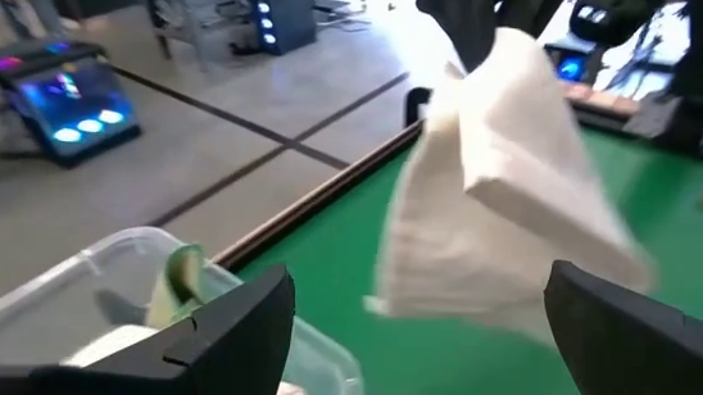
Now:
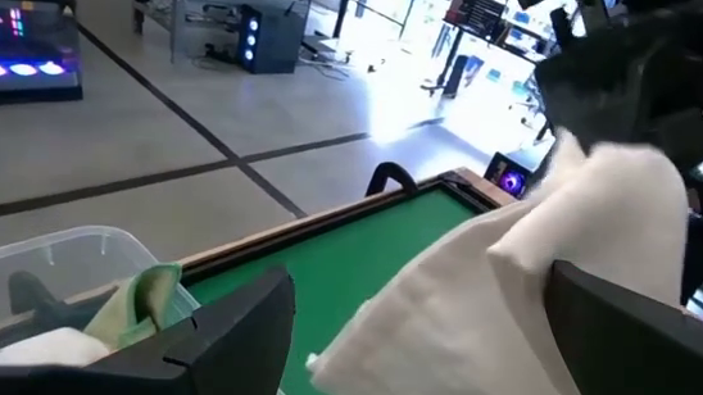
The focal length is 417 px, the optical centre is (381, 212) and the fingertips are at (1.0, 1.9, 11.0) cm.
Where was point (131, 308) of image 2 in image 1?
[172, 294]
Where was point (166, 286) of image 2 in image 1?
[193, 266]
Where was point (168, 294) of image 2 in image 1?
[198, 273]
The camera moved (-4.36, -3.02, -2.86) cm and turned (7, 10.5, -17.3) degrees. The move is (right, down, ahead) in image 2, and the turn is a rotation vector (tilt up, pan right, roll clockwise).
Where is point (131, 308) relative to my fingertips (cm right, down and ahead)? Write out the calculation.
Same point in image 1: (172, 294)
Lens distortion: small
Corrected for the turn = (172, 294) rotated by (-7, -10.5, 17.3) degrees = (33, 272)
Disparity in x = 33 - 131 = -98 px
Pixels from centre = 33 - 381 = -348 px
Depth = (focal length · move right - pixels from centre · move ahead) / disparity = (417 · (-4.36) - (-348) · (-2.86)) / (-98) = (-1818.12 - 995.28) / (-98) = -2813.4 / (-98) = 28.7 cm
Right of the camera ≈ -17.4 cm
Down from the camera ≈ 6.7 cm
Offset = (right, down, depth) - fingertips = (-17.4, 6.7, 28.7) - (1.0, 1.9, 11.0) = (-18.4, 4.8, 17.7) cm
Would the fingertips close on that exact spot? no
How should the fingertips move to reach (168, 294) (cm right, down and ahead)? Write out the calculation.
Same point in image 1: (198, 273)
Lens distortion: small
Corrected for the turn = (198, 273) rotated by (-7, -10.5, 17.3) degrees = (74, 257)
Disparity in x = 74 - 168 = -94 px
Pixels from centre = 74 - 381 = -307 px
Depth = (focal length · move right - pixels from centre · move ahead) / disparity = (417 · (-4.36) - (-307) · (-2.86)) / (-94) = (-1818.12 - 878.02) / (-94) = -2696.14 / (-94) = 28.7 cm
Right of the camera ≈ -14.8 cm
Down from the camera ≈ 5.7 cm
Offset = (right, down, depth) - fingertips = (-14.8, 5.7, 28.7) - (1.0, 1.9, 11.0) = (-15.8, 3.8, 17.7) cm
Would the fingertips close on that exact spot? no
